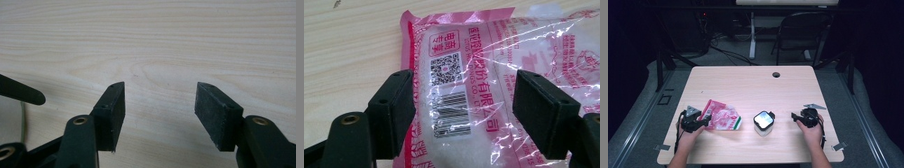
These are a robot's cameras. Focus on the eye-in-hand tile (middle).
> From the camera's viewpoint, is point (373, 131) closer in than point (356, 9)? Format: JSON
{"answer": true}
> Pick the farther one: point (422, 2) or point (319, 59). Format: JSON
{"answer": "point (422, 2)"}
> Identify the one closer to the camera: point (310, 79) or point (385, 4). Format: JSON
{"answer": "point (310, 79)"}
